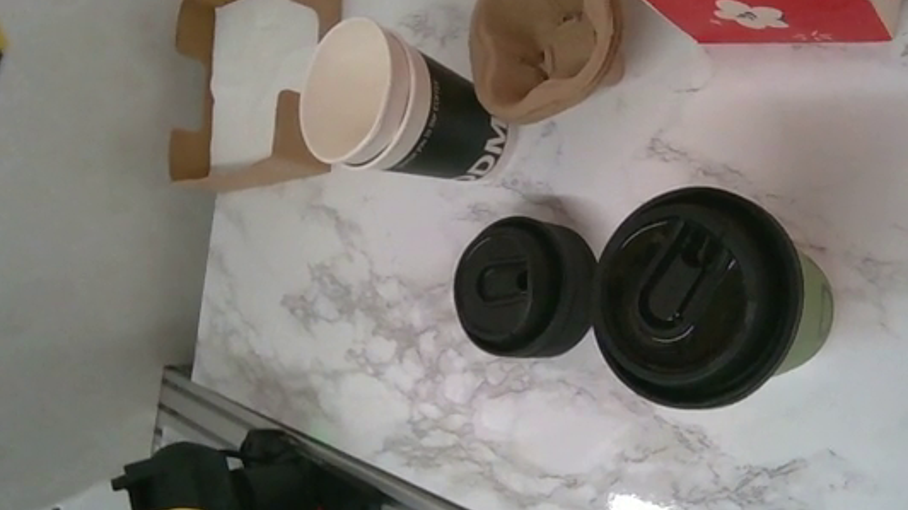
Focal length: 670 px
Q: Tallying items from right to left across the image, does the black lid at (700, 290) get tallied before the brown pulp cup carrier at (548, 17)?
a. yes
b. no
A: a
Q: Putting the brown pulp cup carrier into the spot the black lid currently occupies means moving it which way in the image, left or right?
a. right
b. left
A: a
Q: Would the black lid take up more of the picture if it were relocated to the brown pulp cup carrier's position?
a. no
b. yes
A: a
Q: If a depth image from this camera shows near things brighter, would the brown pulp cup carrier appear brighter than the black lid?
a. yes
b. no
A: b
